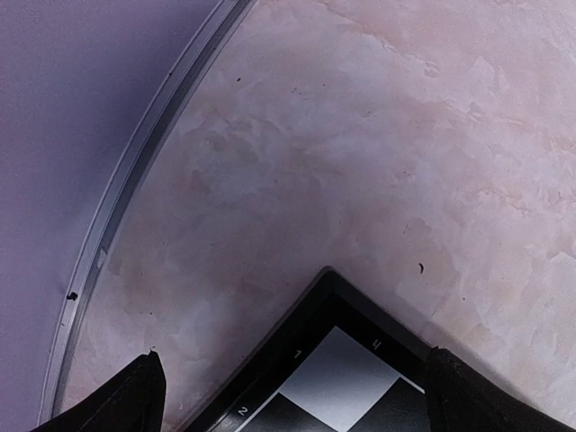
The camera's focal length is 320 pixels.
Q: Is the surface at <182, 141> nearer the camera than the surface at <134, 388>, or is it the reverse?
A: The surface at <134, 388>
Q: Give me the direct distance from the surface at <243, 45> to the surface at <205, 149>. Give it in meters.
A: 0.053 metres
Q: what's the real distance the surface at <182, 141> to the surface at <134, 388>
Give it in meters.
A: 0.097 metres
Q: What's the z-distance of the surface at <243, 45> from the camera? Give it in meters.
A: 0.132 metres
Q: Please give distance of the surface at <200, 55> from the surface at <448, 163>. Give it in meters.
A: 0.124 metres
